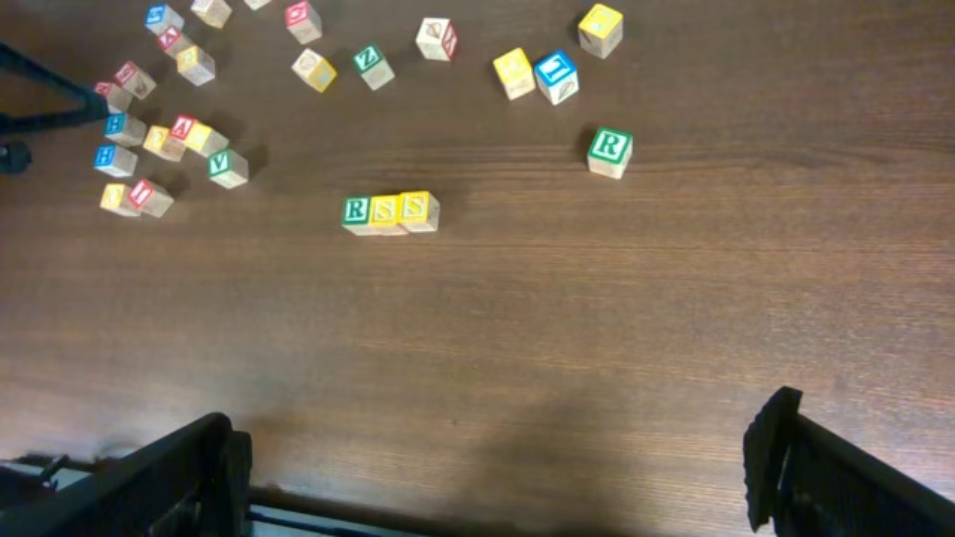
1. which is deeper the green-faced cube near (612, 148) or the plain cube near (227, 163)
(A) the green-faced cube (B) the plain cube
B
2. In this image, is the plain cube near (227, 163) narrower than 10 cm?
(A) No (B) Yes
B
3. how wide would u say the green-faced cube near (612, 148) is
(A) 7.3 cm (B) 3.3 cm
B
